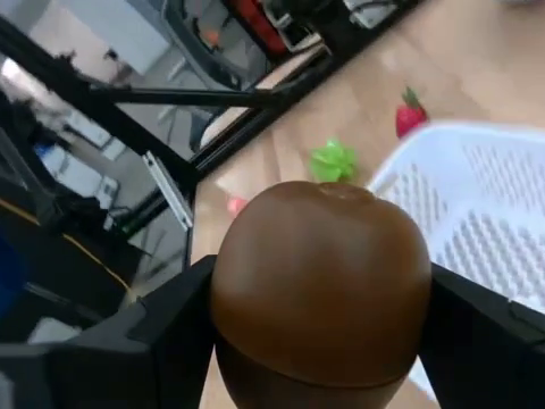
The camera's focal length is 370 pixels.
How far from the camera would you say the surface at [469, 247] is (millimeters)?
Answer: Maybe 280 mm.
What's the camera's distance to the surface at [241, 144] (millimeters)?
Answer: 650 mm from the camera.
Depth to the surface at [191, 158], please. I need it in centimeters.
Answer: Close to 69.2 cm.
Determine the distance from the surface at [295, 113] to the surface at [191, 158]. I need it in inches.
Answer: I get 8.8 in.
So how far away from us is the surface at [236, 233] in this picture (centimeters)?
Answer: 8.5 cm, roughly.
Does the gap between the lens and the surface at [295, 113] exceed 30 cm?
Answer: Yep.
